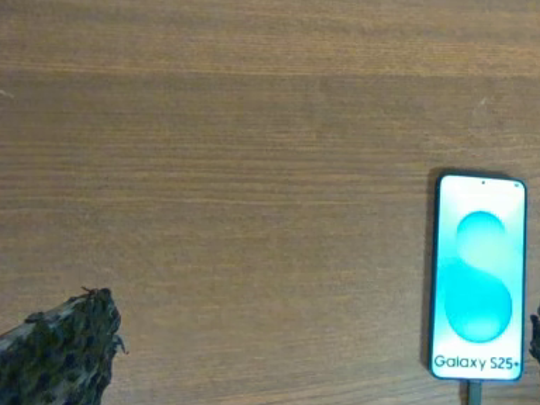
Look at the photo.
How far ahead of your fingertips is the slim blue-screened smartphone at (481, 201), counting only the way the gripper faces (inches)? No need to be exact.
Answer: 10
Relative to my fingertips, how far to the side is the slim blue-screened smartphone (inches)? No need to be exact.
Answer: 5 right
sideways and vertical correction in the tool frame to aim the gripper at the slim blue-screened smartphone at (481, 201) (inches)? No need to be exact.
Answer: 5 right; 5 down
